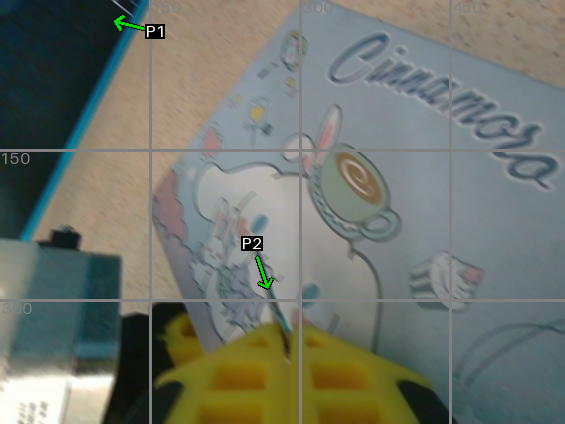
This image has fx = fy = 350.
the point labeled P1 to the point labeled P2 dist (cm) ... 63.2
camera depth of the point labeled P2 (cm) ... 11.5
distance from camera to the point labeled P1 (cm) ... 56.8
